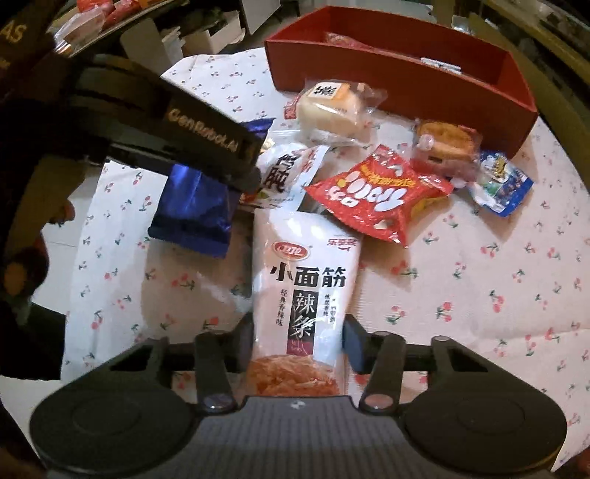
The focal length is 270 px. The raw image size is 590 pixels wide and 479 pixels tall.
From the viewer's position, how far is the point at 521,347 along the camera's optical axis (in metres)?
0.139

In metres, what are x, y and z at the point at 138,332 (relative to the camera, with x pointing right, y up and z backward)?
(-0.117, -0.055, -0.173)

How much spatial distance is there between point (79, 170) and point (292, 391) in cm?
13.0

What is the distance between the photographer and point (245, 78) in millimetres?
305

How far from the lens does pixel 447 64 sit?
0.851 feet

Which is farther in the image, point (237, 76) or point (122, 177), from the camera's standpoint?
point (237, 76)

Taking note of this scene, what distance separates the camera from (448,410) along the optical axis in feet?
0.157

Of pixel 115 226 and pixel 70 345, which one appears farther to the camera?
pixel 115 226

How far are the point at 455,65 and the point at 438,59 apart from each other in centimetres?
2.6

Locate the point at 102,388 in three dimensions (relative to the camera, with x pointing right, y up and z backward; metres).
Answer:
(-0.049, -0.033, -0.050)

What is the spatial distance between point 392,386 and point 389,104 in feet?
0.866

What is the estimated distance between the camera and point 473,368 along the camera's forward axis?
6.7 centimetres

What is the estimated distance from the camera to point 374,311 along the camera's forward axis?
167 mm

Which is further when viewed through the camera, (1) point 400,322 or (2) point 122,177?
(2) point 122,177

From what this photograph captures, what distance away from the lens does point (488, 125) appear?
0.626 ft

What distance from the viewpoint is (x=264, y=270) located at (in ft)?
0.478

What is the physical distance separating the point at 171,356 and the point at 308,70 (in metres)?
0.283

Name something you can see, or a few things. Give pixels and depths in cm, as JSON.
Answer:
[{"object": "white gluten-strip pouch", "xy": [302, 294], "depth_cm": 13.9}]
